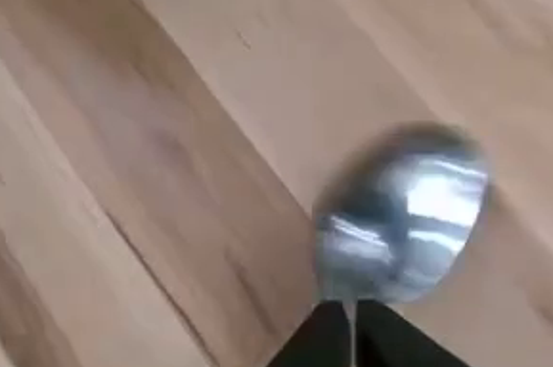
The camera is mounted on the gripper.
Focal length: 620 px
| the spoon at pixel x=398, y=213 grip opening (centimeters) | 3.7 |
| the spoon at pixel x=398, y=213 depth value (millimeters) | 162 |
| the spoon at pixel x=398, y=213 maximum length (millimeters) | 57 |
